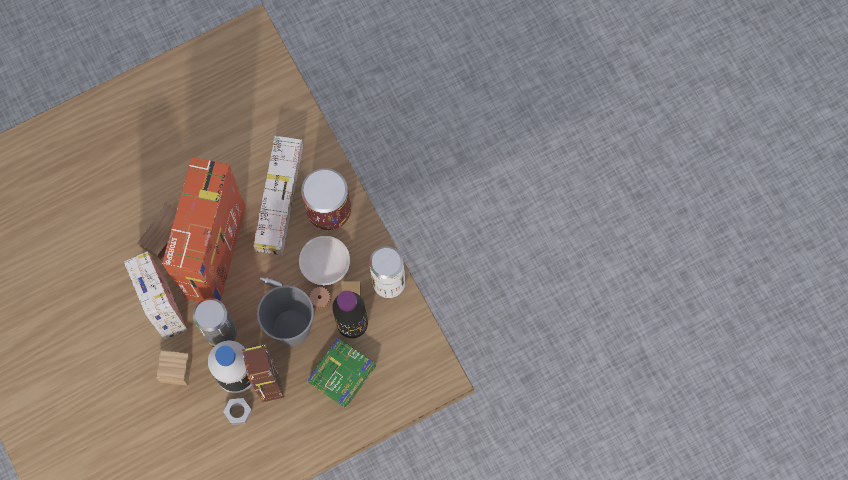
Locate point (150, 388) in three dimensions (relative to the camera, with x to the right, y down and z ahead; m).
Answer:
(-0.440, 0.239, 2.698)

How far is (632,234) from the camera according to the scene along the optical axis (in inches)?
133.50

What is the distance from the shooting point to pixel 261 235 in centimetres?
272.8

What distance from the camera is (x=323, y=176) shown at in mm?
2676

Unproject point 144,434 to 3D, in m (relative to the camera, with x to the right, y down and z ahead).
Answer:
(-0.447, 0.311, 2.678)

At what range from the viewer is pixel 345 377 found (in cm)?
267.0

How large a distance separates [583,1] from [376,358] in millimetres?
1154

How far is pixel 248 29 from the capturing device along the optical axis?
286.5 cm

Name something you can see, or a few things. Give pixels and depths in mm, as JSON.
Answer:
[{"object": "bowl", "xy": [324, 260], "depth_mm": 2748}, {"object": "gear", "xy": [322, 295], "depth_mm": 2718}]

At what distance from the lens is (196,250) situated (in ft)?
8.294

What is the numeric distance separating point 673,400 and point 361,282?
0.850m

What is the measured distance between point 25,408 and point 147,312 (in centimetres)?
30.6

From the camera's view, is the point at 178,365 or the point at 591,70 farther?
the point at 591,70

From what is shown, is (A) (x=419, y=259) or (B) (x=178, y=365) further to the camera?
(A) (x=419, y=259)

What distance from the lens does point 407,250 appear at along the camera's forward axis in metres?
3.388

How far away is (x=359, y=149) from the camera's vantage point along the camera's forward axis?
135.73 inches

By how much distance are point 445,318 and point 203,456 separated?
0.809 metres

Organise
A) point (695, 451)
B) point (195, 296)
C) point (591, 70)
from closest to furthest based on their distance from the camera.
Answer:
point (195, 296), point (695, 451), point (591, 70)
